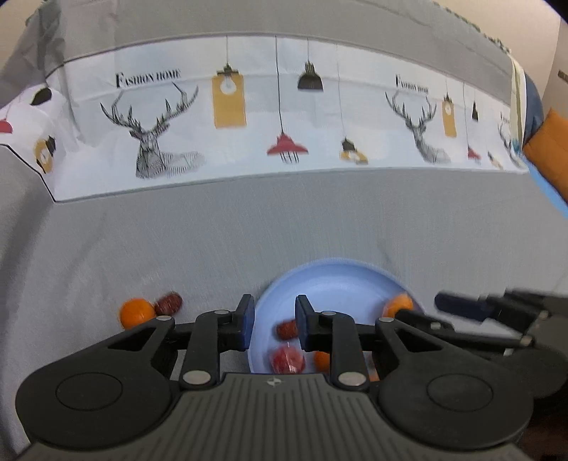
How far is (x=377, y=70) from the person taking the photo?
49.6 centimetres

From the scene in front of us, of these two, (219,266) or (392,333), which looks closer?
(392,333)

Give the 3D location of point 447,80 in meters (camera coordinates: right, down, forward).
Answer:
(0.496, -0.461, 0.552)

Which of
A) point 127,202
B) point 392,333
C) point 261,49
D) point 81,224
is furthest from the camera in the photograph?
point 261,49

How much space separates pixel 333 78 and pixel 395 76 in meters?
0.181

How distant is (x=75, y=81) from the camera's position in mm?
322

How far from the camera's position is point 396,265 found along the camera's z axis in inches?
13.03

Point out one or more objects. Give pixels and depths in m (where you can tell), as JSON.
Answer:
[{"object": "plate", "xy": [337, 279], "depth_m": 0.296}, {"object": "orange cushion", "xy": [548, 149]}, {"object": "red date", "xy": [169, 304], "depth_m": 0.249}, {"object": "wrapped red fruit", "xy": [287, 359], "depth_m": 0.215}]

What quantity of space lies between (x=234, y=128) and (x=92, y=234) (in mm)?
309

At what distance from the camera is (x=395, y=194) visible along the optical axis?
44.0 centimetres

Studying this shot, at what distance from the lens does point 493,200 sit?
495mm

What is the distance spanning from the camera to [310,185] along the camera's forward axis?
1.403ft

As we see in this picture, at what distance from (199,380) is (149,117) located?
496mm

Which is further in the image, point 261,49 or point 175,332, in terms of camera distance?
point 261,49

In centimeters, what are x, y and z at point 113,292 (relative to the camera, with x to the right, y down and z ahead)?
(-18.9, 6.3, 25.8)

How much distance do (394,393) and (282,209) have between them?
1.118 ft

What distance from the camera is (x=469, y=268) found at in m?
0.338

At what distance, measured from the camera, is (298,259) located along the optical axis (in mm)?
326
